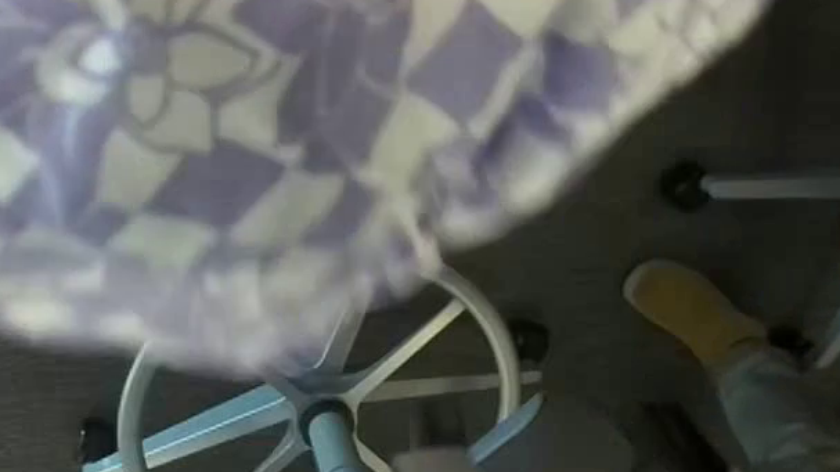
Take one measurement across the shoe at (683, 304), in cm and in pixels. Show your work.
Physical size ≈ 20.3 cm
Endpoints: (637, 267), (742, 352)
Apparent size = sqrt((742 - 637)^2 + (352 - 267)^2) = 135 px
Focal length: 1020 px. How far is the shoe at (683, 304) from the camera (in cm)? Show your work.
Depth = focal length * physical size / apparent size = 1020 * 20.3 / 135 = 153.4 cm
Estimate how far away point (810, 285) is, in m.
1.630
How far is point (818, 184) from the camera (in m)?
1.466
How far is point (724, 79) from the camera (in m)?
1.457
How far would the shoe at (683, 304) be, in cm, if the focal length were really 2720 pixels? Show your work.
Depth = focal length * physical size / apparent size = 2720 * 20.3 / 135 = 409.0 cm
